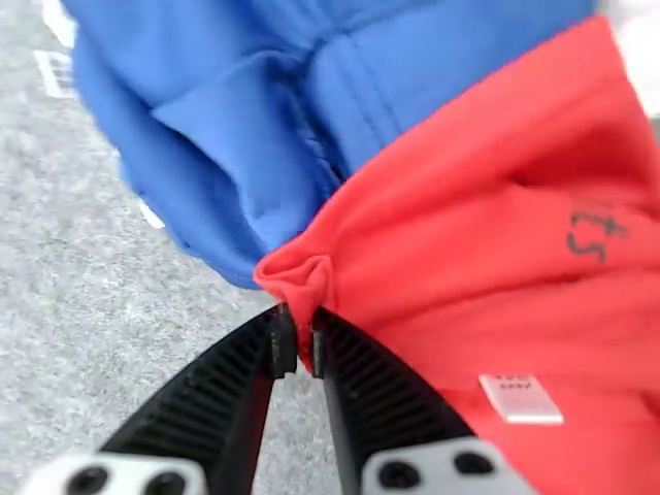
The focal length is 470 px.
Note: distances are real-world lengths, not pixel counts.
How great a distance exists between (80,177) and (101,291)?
45mm

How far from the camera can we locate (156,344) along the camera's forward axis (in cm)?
19.3

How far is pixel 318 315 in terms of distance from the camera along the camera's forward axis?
132 mm

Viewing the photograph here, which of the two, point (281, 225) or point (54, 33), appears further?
point (54, 33)

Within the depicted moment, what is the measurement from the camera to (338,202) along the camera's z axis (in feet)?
0.416

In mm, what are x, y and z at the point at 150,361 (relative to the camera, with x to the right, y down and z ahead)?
(-70, 49, 196)

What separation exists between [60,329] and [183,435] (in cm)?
13.3

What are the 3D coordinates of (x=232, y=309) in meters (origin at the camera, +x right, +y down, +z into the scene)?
(-0.034, 0.027, 0.189)

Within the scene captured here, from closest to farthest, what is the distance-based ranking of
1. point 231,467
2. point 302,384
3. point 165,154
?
point 231,467
point 165,154
point 302,384

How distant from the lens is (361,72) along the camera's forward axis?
4.78 inches

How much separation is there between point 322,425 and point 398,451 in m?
0.136

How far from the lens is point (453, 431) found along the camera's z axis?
0.082 m

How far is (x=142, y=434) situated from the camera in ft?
0.276

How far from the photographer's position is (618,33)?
150 millimetres

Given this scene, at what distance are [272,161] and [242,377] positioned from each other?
53 millimetres

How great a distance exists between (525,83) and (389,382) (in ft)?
0.265

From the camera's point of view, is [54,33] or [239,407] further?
[54,33]

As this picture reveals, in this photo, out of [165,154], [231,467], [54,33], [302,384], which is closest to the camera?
[231,467]

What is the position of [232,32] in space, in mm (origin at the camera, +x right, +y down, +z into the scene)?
(-19, -47, 106)

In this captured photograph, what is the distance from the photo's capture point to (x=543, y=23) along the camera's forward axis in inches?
4.74

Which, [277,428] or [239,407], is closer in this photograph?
[239,407]

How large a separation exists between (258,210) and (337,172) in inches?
1.08

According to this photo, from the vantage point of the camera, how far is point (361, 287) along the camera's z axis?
5.74 inches
